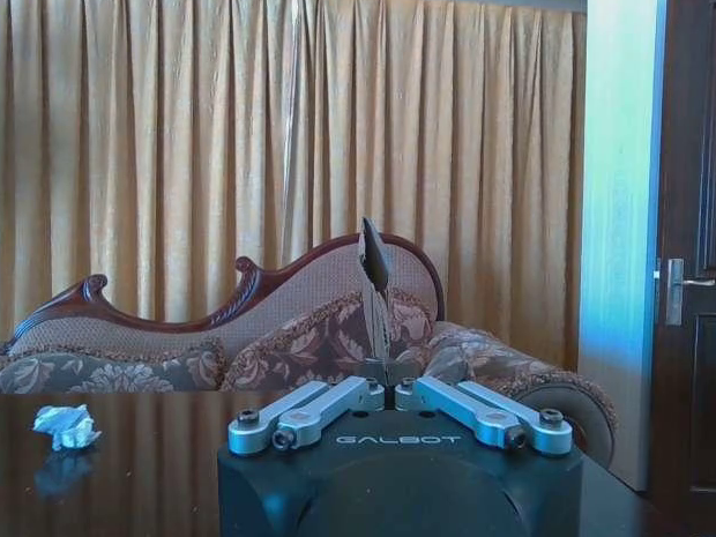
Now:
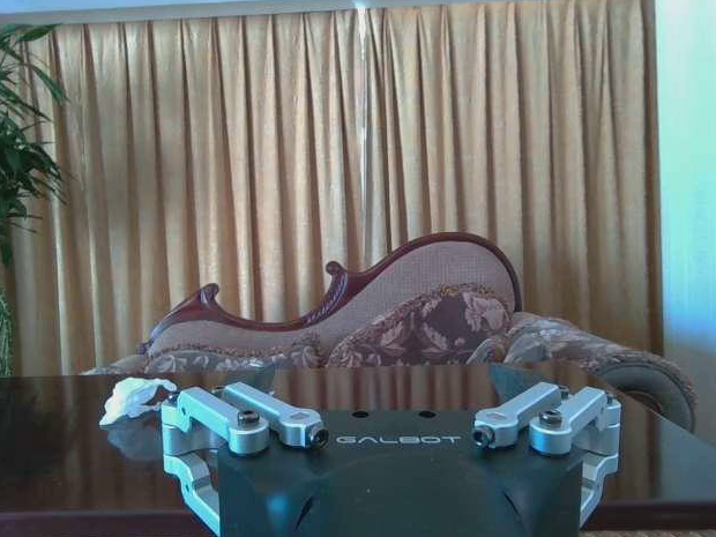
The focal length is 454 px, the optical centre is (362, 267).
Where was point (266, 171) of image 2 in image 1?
[176, 151]
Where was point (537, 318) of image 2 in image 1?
[459, 328]
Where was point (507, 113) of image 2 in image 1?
[440, 115]
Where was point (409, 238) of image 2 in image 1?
[331, 237]
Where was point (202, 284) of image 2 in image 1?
[90, 275]
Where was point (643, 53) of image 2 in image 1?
[572, 71]
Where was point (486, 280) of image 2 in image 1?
[409, 285]
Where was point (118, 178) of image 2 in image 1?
out of view
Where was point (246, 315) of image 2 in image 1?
[144, 313]
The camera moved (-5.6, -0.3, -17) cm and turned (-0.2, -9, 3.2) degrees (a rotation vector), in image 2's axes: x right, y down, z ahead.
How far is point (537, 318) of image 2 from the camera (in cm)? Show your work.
Same point in image 1: (459, 328)
Lens distortion: small
With the camera's turn undone = (459, 328) rotated by (0.2, 9, -3.2) degrees = (540, 321)
Parallax in x = 540 − 537 = 3 px, too small to triangulate
Depth by eye ≈ 176.9 cm
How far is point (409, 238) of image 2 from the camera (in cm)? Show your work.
Same point in image 1: (331, 237)
Lens distortion: small
With the camera's turn undone = (331, 237) rotated by (0.2, 9, -3.2) degrees = (401, 235)
Parallax in x = 401 − 409 = -8 px, too small to triangulate
Depth by eye ≈ 255.2 cm
